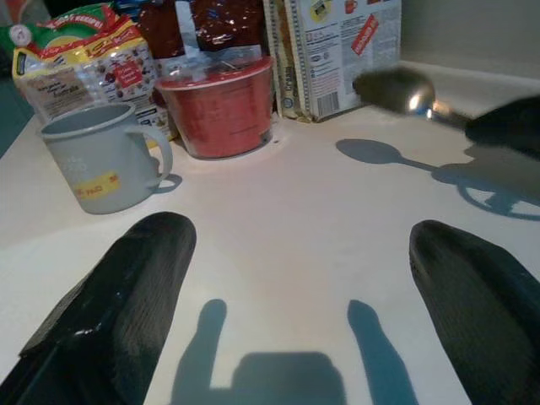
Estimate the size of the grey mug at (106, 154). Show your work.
Actual size: about 9.0 cm
Endpoints: (65, 178), (154, 128)
Size in pixels = sqrt((154 - 65)^2 + (178 - 128)^2) = 102 px
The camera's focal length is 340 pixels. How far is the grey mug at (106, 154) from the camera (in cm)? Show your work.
Depth = focal length * actual size / size in pixels = 340 * 9.0 / 102 = 30.0 cm
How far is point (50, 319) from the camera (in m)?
0.061
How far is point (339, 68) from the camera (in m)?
0.391
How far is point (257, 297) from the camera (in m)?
0.197
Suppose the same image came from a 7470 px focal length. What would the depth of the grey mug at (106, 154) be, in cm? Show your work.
Depth = focal length * actual size / size in pixels = 7470 * 9.0 / 102 = 659.1 cm
